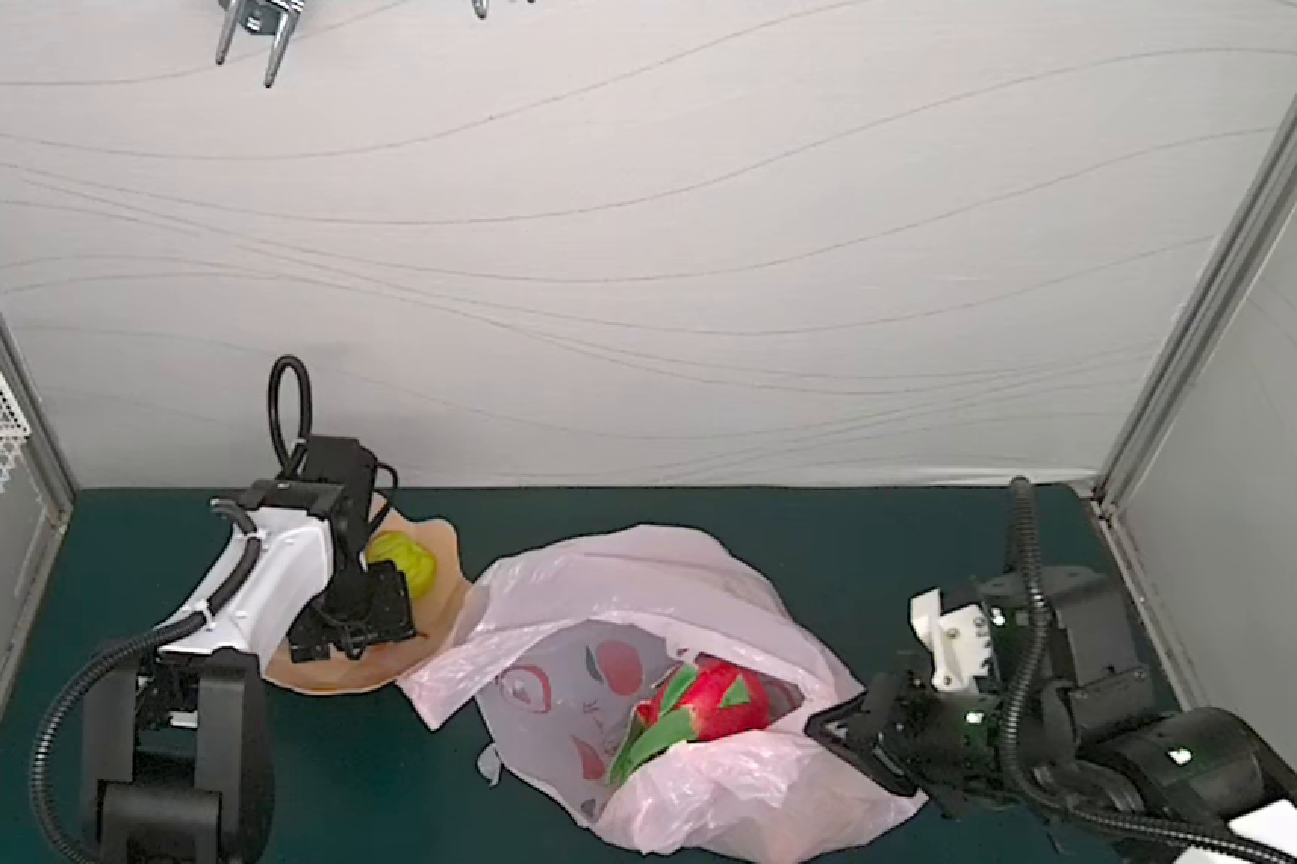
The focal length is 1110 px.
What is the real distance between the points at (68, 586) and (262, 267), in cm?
41.4
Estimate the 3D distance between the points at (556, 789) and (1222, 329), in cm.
80.0
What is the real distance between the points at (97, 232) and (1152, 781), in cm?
95.4
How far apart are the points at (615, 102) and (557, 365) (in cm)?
28.6
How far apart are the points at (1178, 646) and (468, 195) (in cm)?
86.6
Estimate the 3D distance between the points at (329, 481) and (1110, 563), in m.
0.845
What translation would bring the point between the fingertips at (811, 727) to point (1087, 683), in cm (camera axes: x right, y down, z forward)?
9.5, -4.6, -19.5
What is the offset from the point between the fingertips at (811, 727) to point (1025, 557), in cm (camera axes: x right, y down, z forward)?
6.6, -11.1, -18.9
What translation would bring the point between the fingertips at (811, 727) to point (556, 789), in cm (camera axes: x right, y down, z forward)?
-17.6, 6.9, 14.6
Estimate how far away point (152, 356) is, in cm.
113.3
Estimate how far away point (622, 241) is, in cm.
102.0
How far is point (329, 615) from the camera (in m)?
0.887
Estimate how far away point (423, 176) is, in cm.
97.9
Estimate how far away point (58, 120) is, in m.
0.955
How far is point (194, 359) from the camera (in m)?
1.133
